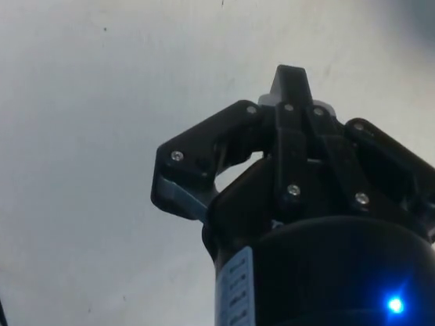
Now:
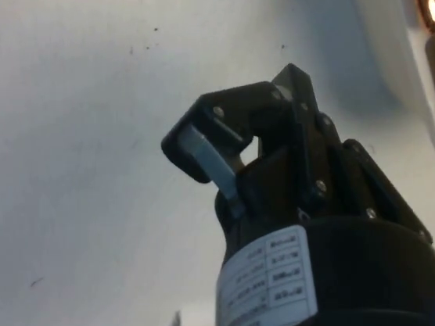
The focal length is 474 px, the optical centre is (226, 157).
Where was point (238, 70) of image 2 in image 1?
[317, 11]
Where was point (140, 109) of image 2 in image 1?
[232, 53]
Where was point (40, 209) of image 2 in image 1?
[156, 142]
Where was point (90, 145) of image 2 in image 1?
[192, 87]
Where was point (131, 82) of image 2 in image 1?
[223, 30]
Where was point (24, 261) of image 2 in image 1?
[147, 186]
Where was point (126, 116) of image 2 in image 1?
[220, 60]
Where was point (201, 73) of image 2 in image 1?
[283, 16]
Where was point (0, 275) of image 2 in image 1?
[129, 197]
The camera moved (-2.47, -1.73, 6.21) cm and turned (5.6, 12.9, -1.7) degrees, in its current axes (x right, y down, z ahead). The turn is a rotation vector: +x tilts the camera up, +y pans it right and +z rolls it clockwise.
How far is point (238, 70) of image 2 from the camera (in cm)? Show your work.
Match in image 1: (317, 11)
Lens distortion: small
With the camera's turn undone = (317, 11) rotated by (-5.6, -12.9, 1.7) degrees = (212, 64)
Shift in x = 212 − 238 = -26 px
Pixels from centre = 212 − 226 = -14 px
Depth = (focal length × move right − pixels from centre × move ahead) / shift = (474 × (-2.47) − (-14) × 6.21) / (-26) = (-1170.78 − (-86.94)) / (-26) = -1083.84 / (-26) = 41.7 cm
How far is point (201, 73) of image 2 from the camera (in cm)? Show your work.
Match in image 1: (283, 16)
Lens distortion: small
With the camera's turn undone = (283, 16) rotated by (-5.6, -12.9, 1.7) degrees = (179, 66)
Shift in x = 179 − 201 = -22 px
Pixels from centre = 179 − 226 = -47 px
Depth = (focal length × move right − pixels from centre × move ahead) / shift = (474 × (-2.47) − (-47) × 6.21) / (-22) = (-1170.78 − (-291.87)) / (-22) = -878.91 / (-22) = 40.0 cm
